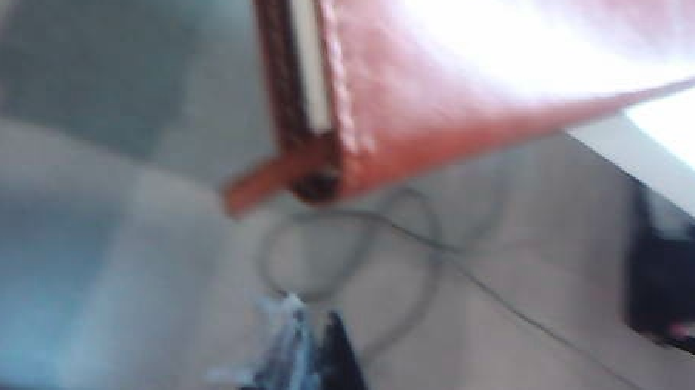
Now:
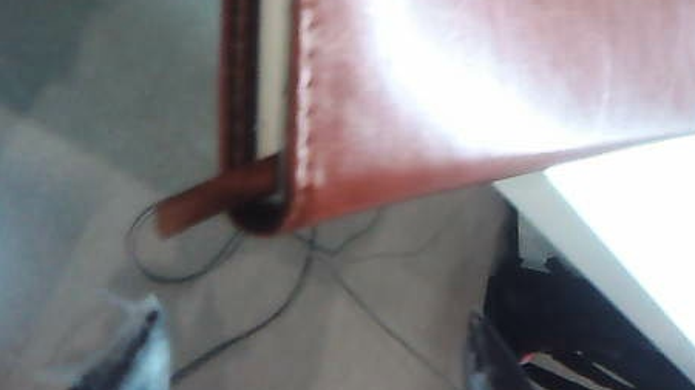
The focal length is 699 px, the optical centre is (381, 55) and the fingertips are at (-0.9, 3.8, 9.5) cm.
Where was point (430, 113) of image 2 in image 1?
[476, 68]
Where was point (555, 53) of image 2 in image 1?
out of view
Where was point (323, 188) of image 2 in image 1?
[377, 154]
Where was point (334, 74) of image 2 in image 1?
[367, 43]
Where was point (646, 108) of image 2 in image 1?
out of view
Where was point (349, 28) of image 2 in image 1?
out of view
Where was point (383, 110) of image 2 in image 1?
[425, 71]
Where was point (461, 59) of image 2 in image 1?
[502, 11]
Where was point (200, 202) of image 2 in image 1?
[263, 185]
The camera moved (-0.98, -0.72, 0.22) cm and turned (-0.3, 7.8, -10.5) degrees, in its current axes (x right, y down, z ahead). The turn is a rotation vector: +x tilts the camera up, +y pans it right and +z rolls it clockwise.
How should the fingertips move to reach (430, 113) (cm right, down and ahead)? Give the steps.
In image 1: (476, 68)
Lens distortion: small
Without the rotation = (476, 68) rotated by (0.3, -7.8, 10.5) degrees = (377, 73)
Parallax in x = 377 - 430 = -53 px
Pixels from centre = 377 - 381 = -4 px
Depth = (focal length * move right - pixels from centre * move ahead) / parallax = (699 * (-0.98) - (-4) * 0.22) / (-53) = (-685.02 - (-0.88)) / (-53) = -684.14 / (-53) = 12.9 cm
Right of the camera = (x - centre x) * depth / focal length = (430 - 381) * 12.9 / 699 = 0.9 cm
Down from the camera = (y - centre y) * depth / focal length = (113 - 55) * 12.9 / 699 = 1.1 cm
Offset = (right, down, depth) - fingertips = (0.9, 1.1, 12.9) - (-0.9, 3.8, 9.5) = (1.8, -2.7, 3.4) cm
Between the fingers? no
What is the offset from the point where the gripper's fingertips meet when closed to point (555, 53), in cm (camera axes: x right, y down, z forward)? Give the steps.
In image 1: out of view, so can't triangulate
Depth by eye ~ 16.7 cm
Right of the camera = (x - centre x) * depth / focal length = (555 - 381) * 16.7 / 699 = 4.2 cm
Down from the camera = (y - centre y) * depth / focal length = (53 - 55) * 16.7 / 699 = 0.0 cm
Offset = (right, down, depth) - fingertips = (4.2, 0.0, 16.7) - (-0.9, 3.8, 9.5) = (5.1, -3.8, 7.2) cm
Between the fingers? no
